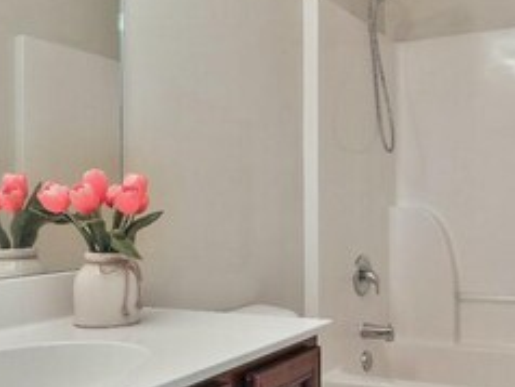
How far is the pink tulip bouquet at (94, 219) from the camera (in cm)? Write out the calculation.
Opposite edges: (43, 212), (163, 212)
Real size ≈ 24.7 cm
Apparent size = 163 - 43 = 120 px
Focal length ≈ 600 px
Depth = focal length · real size / apparent size = 600 · 24.7 / 120 = 123.5 cm
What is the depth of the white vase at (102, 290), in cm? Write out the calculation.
Opposite edges: (107, 253), (107, 327)
Real size ≈ 14.9 cm
Apparent size = 327 - 253 = 74 px
Depth = focal length · real size / apparent size = 600 · 14.9 / 74 = 120.8 cm
